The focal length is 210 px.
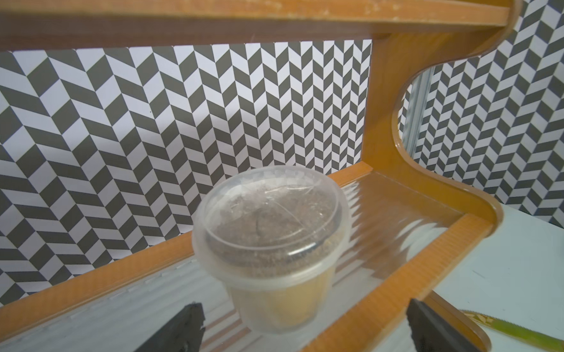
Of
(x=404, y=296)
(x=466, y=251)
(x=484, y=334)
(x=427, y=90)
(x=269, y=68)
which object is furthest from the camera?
(x=427, y=90)

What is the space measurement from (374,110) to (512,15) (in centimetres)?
11.3

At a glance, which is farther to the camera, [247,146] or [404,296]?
[247,146]

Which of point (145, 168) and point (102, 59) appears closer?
point (102, 59)

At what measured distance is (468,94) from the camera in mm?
478

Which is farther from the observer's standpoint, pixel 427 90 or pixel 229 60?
pixel 427 90

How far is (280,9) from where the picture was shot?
0.065 m

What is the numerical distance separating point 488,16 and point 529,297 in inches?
14.07

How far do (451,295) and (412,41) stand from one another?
0.304 meters

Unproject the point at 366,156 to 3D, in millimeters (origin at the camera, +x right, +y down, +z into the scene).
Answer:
(102, -21, 253)

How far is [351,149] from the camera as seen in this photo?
566mm

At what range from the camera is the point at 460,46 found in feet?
0.494

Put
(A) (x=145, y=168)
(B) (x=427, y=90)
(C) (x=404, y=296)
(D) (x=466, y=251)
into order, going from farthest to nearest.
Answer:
(B) (x=427, y=90)
(A) (x=145, y=168)
(D) (x=466, y=251)
(C) (x=404, y=296)

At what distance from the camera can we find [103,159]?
31.5 centimetres

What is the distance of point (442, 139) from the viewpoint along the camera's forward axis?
0.552 meters

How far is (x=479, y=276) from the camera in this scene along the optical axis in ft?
0.977

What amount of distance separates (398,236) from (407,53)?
147 mm

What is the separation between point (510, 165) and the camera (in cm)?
43.8

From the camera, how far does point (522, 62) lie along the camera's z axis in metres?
0.391

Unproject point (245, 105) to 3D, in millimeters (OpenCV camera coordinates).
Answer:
(-62, -117, 386)

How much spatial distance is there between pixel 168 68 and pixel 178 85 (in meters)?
0.022

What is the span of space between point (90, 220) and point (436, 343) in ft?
1.421

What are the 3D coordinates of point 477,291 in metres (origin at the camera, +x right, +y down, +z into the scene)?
(0.273, 0.150, 0.280)
